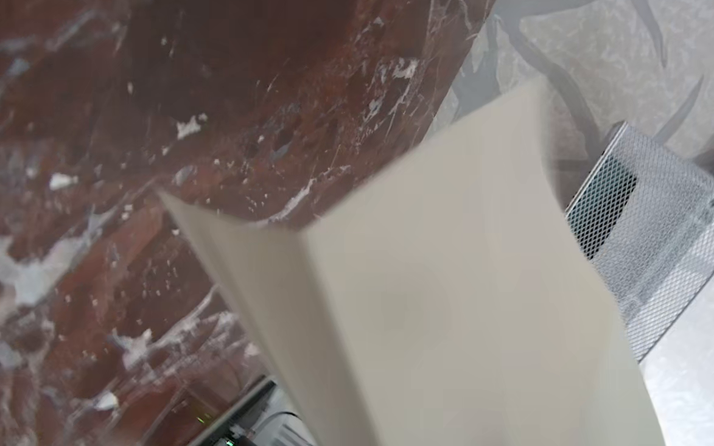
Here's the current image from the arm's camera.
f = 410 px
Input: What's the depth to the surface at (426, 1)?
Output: 32.2 centimetres
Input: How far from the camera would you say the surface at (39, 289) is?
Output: 17.1 centimetres
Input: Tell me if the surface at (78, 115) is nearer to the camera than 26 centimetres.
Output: Yes
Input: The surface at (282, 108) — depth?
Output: 23.7 centimetres
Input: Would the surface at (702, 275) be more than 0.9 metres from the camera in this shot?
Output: No
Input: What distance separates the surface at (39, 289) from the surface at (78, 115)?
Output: 6.6 centimetres
